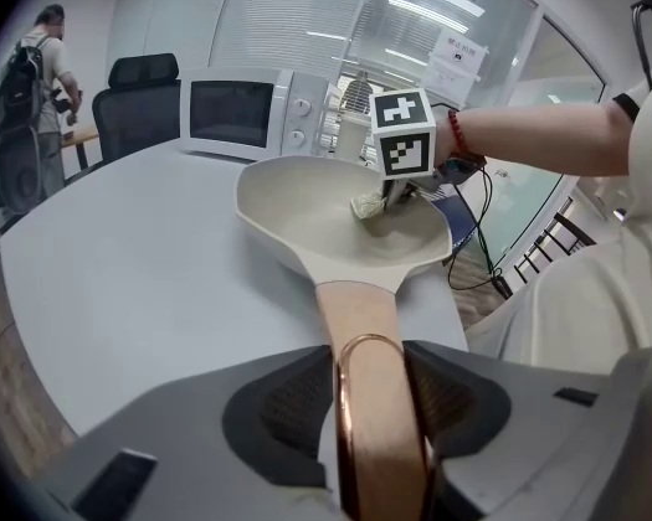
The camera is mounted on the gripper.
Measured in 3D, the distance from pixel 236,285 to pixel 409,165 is 24.9 cm.
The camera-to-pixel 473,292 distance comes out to 128.1 cm.
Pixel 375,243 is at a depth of 30.7 cm.
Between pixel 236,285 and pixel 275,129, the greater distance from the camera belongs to pixel 275,129.
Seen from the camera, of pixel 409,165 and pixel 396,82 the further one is pixel 396,82.
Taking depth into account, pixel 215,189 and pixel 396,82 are 123.8 cm apart.
